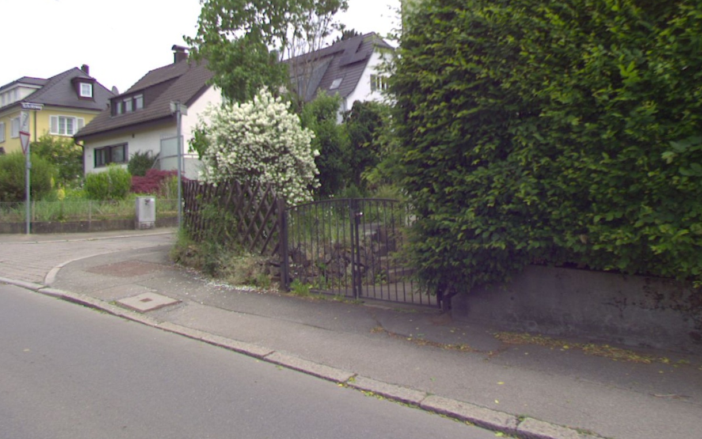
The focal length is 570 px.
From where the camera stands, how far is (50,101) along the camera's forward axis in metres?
40.7

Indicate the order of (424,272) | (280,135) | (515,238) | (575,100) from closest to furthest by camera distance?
(575,100), (515,238), (280,135), (424,272)

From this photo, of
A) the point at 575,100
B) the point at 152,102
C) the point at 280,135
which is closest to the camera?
the point at 575,100

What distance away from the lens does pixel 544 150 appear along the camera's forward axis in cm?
492

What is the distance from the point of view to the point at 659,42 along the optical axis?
4265 mm

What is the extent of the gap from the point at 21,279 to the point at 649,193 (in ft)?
34.1

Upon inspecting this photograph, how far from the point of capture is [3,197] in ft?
60.9

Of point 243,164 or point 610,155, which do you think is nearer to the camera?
point 610,155

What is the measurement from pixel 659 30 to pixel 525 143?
1319 mm

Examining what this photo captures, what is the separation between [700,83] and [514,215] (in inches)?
68.0

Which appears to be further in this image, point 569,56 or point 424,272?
point 424,272

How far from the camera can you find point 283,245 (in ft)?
25.8

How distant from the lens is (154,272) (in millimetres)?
10102

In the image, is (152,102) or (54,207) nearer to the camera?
(54,207)

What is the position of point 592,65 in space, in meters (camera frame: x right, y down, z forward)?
(1.95, -1.21, 4.59)

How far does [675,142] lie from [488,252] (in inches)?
68.8

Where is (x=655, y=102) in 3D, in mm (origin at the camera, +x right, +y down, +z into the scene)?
(2249, -841, 4223)

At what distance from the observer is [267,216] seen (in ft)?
25.9

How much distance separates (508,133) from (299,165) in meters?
3.89

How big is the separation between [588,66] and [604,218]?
3.93 ft

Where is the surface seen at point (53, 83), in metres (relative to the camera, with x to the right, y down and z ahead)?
(-23.65, -10.48, 44.67)

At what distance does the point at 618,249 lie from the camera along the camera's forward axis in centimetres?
454

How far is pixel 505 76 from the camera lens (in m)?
4.94
